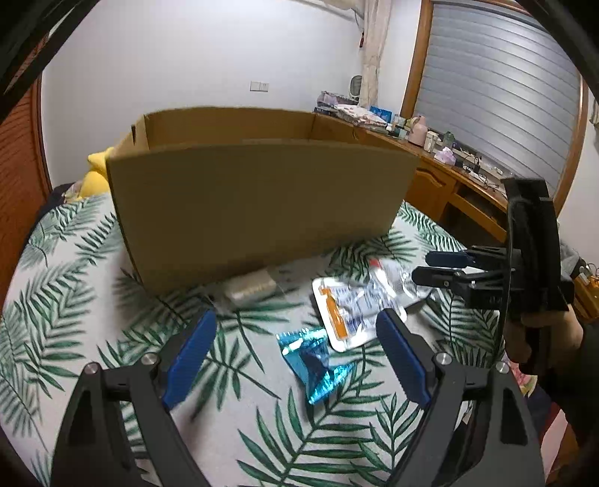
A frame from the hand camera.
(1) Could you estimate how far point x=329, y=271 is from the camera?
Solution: Roughly 0.237 m
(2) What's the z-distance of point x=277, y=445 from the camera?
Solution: Roughly 0.102 m
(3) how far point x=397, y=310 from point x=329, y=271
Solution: Roughly 0.081 m
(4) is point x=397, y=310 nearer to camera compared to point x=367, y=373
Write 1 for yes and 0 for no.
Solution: 0
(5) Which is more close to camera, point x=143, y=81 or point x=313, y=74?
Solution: Point x=143, y=81
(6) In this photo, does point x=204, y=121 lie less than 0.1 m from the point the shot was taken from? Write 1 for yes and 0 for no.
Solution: 0
